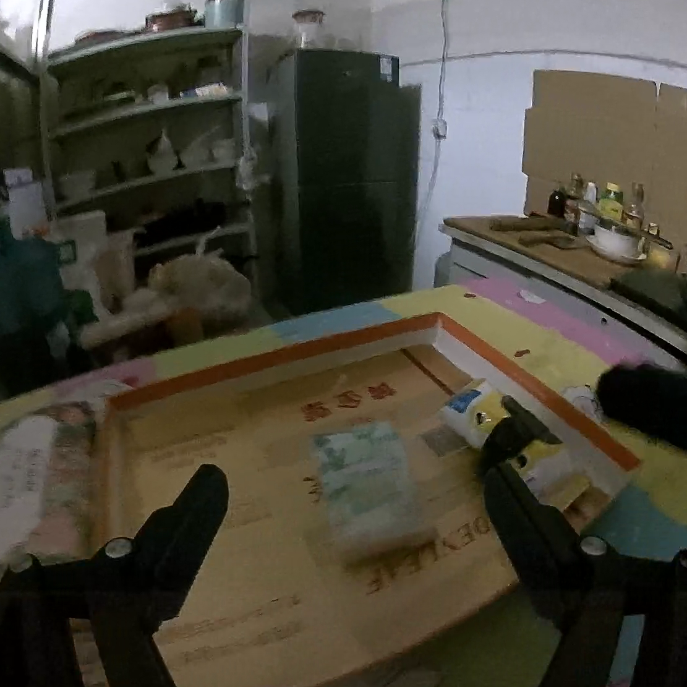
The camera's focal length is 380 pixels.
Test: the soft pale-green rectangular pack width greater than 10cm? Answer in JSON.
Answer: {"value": false}
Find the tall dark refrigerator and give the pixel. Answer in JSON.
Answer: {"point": [347, 181]}
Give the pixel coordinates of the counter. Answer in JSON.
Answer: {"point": [560, 257]}
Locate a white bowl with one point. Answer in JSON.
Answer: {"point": [619, 240]}
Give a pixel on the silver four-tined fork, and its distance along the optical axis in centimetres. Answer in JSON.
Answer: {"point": null, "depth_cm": null}
